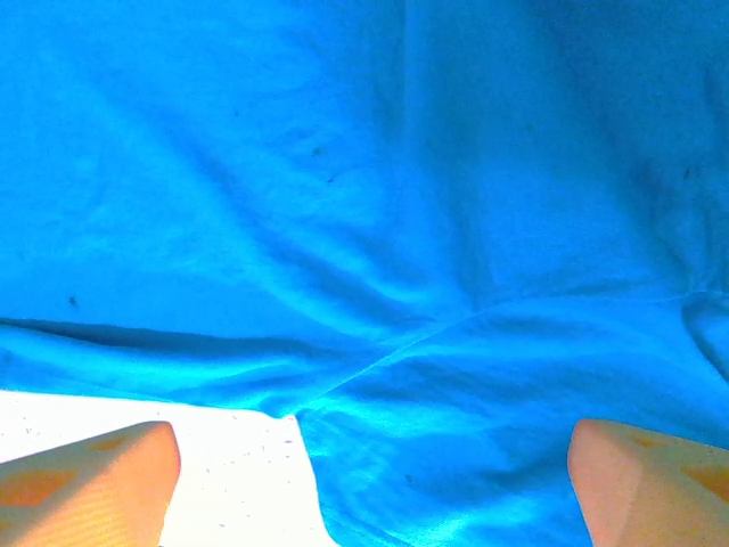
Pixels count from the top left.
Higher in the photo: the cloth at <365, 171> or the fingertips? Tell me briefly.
The cloth at <365, 171> is higher in the photo.
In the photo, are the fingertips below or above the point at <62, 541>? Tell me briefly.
In the photo, the fingertips are above the point at <62, 541>.
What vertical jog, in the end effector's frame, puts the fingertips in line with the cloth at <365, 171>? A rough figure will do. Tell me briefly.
You'd move 3 cm up.
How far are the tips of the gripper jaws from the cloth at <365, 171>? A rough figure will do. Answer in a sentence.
The gap from the gripper tips to the cloth at <365, 171> is around 12 cm.
